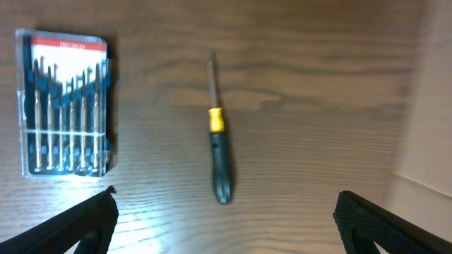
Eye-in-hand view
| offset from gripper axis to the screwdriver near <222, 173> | 0.1 in left, 2.6 in down |
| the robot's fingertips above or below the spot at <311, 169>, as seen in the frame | below |
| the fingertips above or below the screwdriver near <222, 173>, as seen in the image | below |
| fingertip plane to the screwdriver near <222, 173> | 4.6 in |
